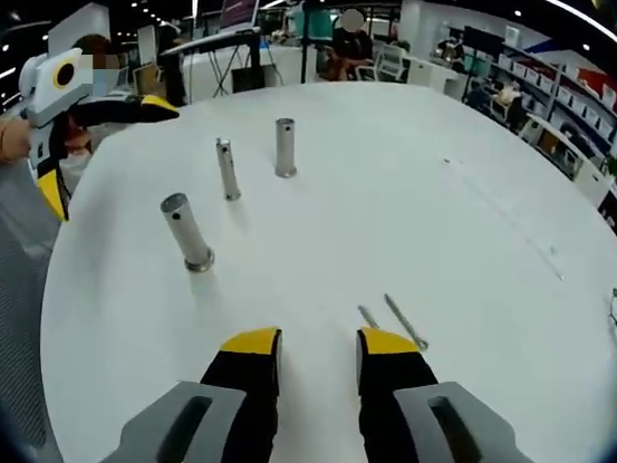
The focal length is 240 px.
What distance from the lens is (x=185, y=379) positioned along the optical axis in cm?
11.7

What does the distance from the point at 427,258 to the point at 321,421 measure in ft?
0.515

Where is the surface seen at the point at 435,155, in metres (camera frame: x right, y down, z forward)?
(0.203, -0.120, 0.324)

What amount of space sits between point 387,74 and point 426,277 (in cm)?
383.3

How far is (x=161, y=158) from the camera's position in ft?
0.964

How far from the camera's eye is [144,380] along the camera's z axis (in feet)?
0.356

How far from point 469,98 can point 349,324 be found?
4316mm

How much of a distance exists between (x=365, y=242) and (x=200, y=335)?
0.152 metres

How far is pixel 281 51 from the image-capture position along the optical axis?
153.3 centimetres

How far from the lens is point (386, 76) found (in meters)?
2.932

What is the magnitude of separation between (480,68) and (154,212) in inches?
166.21

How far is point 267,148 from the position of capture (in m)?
0.306

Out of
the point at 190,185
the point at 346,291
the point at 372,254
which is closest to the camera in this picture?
the point at 346,291

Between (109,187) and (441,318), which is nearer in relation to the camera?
(441,318)

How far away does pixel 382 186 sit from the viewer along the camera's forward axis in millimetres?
257

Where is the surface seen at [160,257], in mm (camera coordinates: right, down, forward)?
(-132, 24, 180)

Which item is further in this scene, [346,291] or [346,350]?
[346,291]

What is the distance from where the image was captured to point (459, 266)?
0.185m

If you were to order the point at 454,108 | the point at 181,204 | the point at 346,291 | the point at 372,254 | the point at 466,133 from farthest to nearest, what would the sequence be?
the point at 454,108
the point at 466,133
the point at 372,254
the point at 346,291
the point at 181,204

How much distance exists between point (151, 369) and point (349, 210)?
0.725 feet

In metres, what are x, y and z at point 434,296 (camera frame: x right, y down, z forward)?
(0.101, 0.052, 0.165)

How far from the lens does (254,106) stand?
1.428 ft

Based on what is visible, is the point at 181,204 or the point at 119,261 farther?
the point at 119,261
